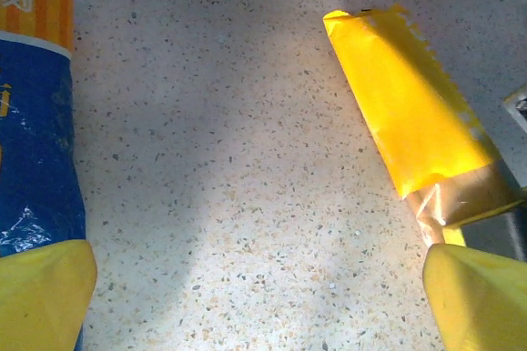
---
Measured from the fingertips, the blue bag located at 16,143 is 14.0 cm away.
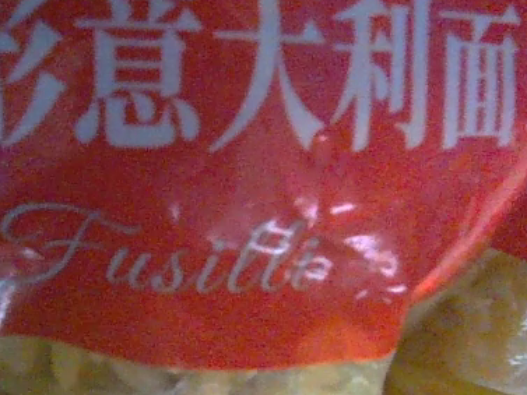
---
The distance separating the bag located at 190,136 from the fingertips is 5.5 cm.
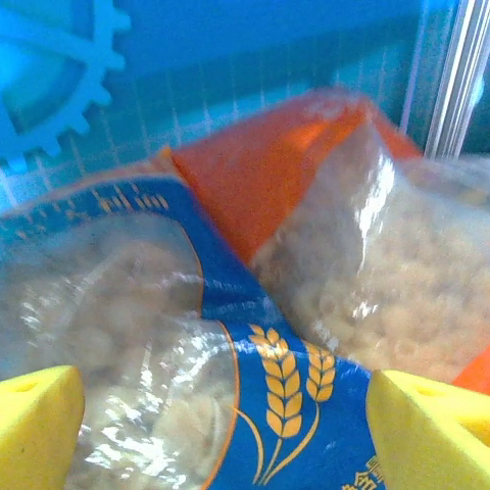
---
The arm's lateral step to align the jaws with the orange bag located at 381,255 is 6.8 cm right.
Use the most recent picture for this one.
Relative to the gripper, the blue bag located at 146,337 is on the left.
